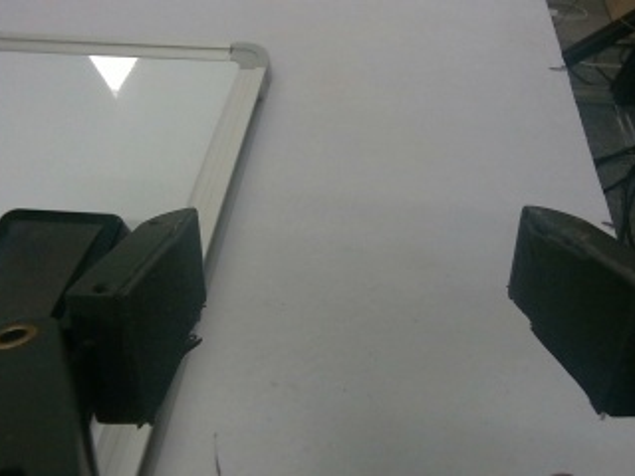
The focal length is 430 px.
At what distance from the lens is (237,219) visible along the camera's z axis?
0.213 metres

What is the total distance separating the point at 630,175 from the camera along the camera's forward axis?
41.97 inches

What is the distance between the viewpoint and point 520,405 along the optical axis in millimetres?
160

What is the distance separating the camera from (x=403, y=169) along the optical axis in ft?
0.750

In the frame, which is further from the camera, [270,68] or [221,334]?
[270,68]

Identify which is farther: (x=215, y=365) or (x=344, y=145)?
(x=344, y=145)

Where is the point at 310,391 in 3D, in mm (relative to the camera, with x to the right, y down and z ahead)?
(-3, 59, 166)

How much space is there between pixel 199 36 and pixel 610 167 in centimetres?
118.2

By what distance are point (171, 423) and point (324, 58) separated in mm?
232

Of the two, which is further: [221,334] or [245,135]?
[245,135]

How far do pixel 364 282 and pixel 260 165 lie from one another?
8.8 centimetres

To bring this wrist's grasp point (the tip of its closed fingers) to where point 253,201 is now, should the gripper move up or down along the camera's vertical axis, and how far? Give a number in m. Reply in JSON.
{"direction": "up", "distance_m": 0.025}

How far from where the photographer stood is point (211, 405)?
0.164 metres

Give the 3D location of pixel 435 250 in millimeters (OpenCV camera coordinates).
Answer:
(55, 6, 200)

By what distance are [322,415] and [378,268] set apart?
68mm

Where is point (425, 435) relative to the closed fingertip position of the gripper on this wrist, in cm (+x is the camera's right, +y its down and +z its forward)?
(2.8, 6.5, 4.3)

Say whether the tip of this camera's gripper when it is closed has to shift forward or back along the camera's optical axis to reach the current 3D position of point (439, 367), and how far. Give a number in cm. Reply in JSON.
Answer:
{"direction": "forward", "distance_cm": 5.7}

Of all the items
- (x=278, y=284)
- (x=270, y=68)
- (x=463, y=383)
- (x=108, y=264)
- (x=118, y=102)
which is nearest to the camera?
(x=108, y=264)

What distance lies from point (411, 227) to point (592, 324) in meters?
0.132

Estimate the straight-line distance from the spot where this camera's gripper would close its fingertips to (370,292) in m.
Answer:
0.079

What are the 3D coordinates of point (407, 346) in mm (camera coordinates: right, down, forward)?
(37, 44, 175)

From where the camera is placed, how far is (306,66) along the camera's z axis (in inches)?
11.01

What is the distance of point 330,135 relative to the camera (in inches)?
9.59

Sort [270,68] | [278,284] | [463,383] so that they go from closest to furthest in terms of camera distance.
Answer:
[463,383] < [278,284] < [270,68]

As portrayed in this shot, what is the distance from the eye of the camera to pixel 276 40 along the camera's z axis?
0.296 m

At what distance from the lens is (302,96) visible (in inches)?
10.35

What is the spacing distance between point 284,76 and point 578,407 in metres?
0.235
